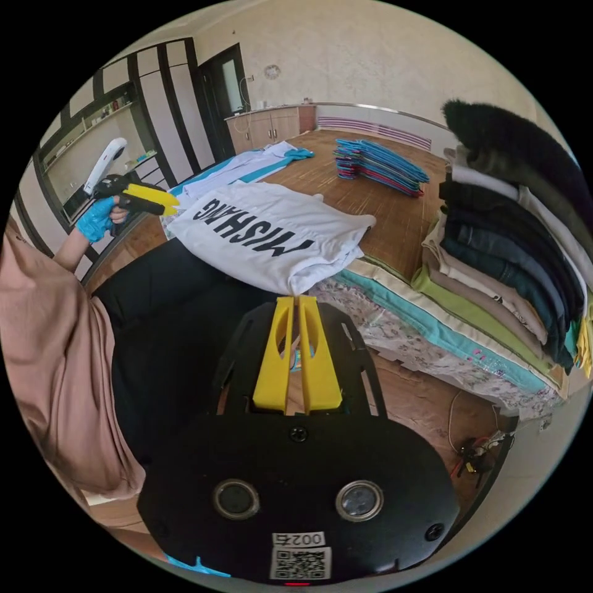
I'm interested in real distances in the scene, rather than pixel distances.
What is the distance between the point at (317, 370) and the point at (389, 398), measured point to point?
0.822 metres
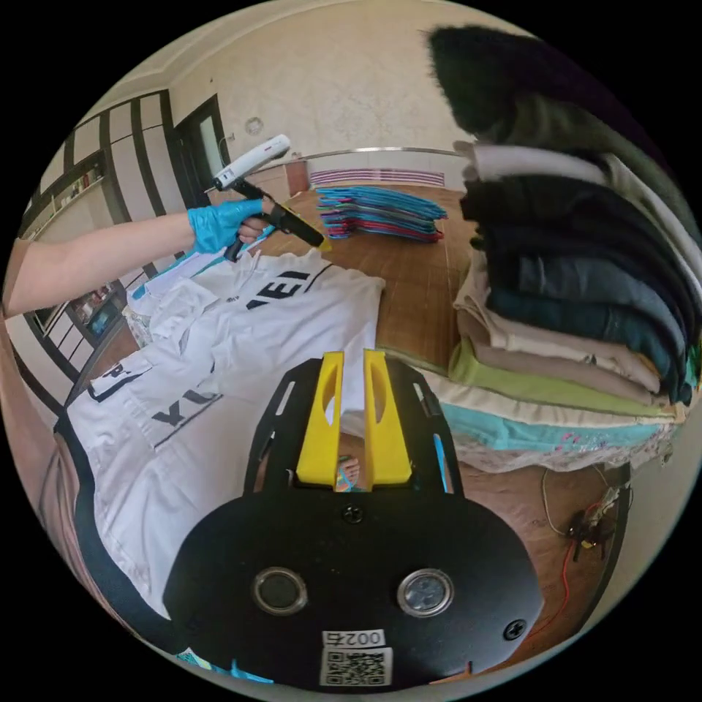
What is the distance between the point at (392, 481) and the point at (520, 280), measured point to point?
0.142 metres
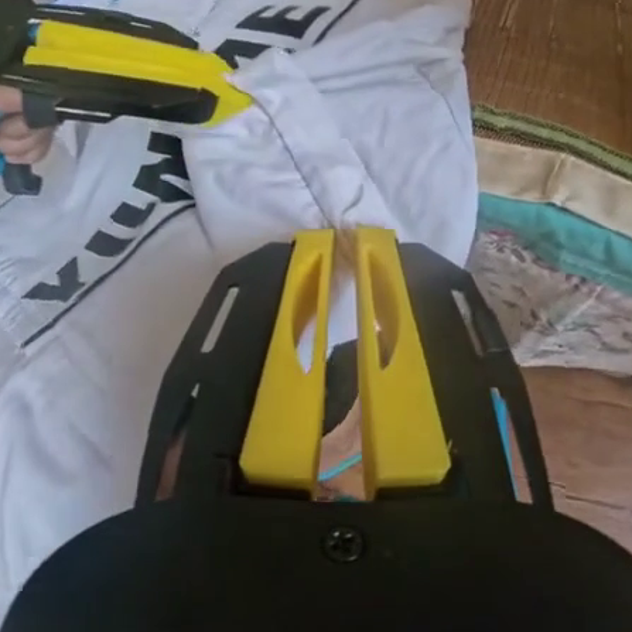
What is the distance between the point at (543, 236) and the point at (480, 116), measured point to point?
0.084 metres
